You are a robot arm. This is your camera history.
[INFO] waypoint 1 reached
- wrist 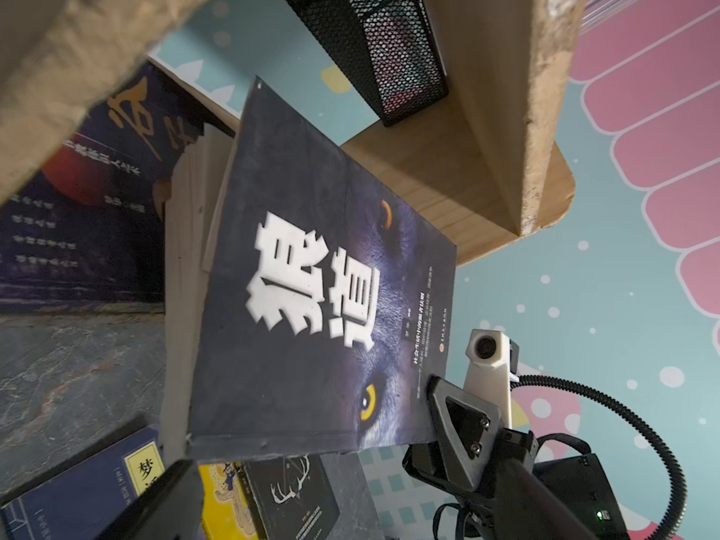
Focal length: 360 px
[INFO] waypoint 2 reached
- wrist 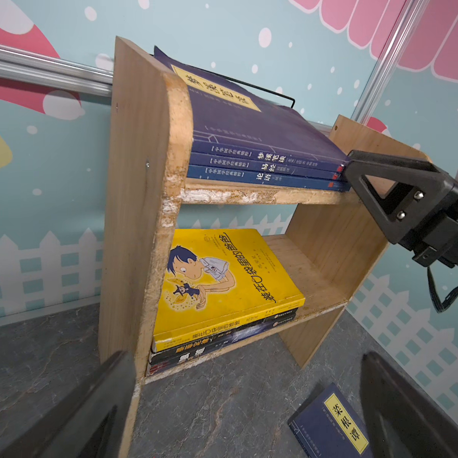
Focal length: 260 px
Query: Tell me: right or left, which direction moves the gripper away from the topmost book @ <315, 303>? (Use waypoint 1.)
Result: right
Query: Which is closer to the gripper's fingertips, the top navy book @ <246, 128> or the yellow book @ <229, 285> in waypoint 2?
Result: the top navy book
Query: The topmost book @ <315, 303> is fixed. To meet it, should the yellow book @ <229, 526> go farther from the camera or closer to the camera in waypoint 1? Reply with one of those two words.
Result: closer
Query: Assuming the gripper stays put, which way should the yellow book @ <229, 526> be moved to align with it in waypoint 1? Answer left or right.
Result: right
